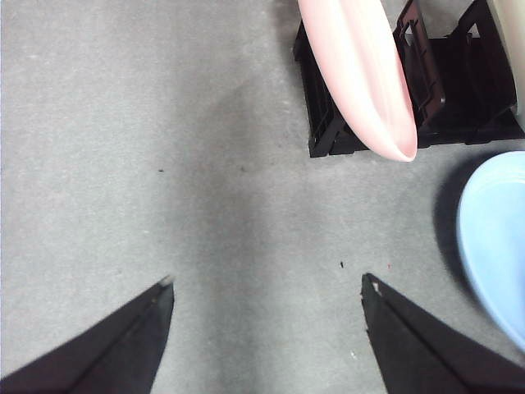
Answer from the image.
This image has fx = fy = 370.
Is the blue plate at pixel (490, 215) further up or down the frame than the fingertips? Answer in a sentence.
The blue plate at pixel (490, 215) is further up in the frame.
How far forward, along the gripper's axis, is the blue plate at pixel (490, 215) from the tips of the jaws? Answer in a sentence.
Depth-wise, along the approach, the blue plate at pixel (490, 215) lies in front of the fingers by 21.7 centimetres.
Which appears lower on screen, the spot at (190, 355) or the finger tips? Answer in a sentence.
The spot at (190, 355) is lower in the picture.
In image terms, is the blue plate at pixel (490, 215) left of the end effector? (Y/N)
N
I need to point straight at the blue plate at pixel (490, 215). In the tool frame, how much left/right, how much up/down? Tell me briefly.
You'd move 20.7 centimetres to the right and 6.7 centimetres down.
